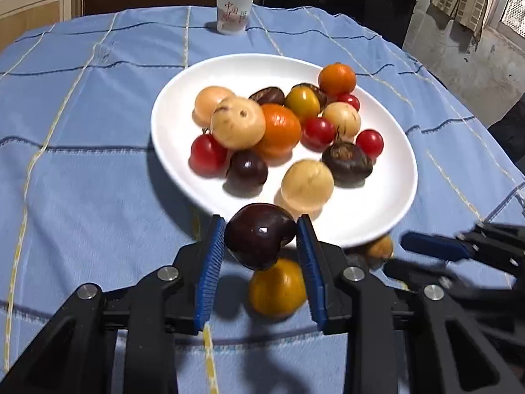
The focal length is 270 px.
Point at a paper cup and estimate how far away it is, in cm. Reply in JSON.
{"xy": [235, 10], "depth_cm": 41.9}
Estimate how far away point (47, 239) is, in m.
0.149
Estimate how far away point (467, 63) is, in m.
1.153
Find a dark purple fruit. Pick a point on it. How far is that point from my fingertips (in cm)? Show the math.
Where the fingertips would meet: at (258, 227), depth: about 13.1 cm
Dark purple fruit: at (259, 234), depth: about 11.0 cm
Ahead = object depth - fingertip depth = 11.0 - 13.1 = -2.1 cm
Right of the fingertips: about 0.0 cm
Down from the fingertips: about -0.2 cm
Straight-line distance = sqrt(ahead^2 + right^2 + down^2) = sqrt((-2.1)^2 + 0.0^2 + (-0.2)^2) = 2.1 cm
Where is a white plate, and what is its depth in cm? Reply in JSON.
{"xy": [373, 210], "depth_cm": 21.7}
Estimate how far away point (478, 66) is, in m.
1.088
